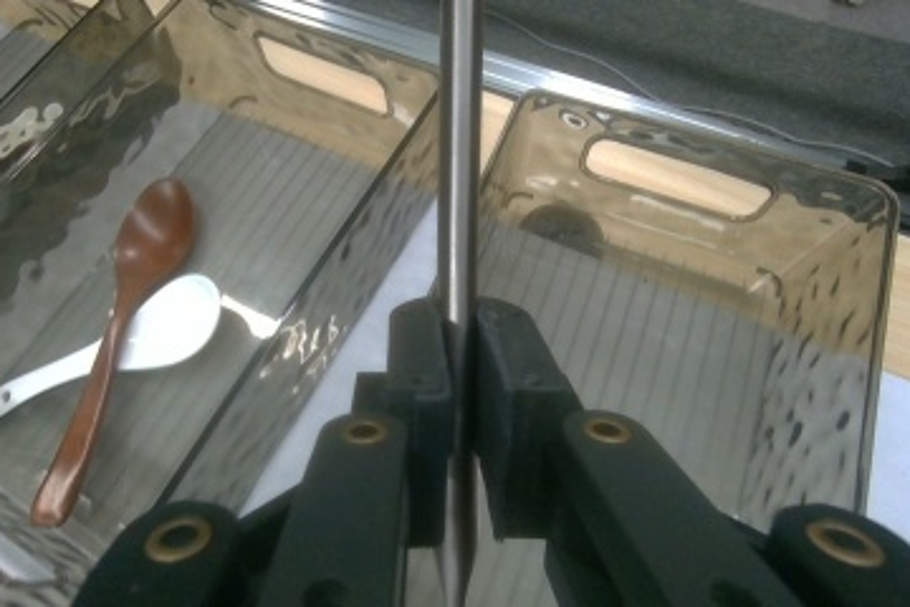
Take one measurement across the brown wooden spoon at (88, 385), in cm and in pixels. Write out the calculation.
Real size ≈ 17.5 cm
Opposite edges: (31, 511), (181, 182)
Apparent size = √((181 - 31)² + (511 - 182)²) = 362 px
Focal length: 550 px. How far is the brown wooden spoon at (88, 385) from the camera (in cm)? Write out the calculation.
Distance = focal length · real size / apparent size = 550 · 17.5 / 362 = 26.6 cm
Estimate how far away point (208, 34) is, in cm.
30.2
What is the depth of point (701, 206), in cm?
26.1
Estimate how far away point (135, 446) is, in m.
0.266
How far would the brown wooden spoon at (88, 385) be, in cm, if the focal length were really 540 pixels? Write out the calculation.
Distance = focal length · real size / apparent size = 540 · 17.5 / 362 = 26.1 cm
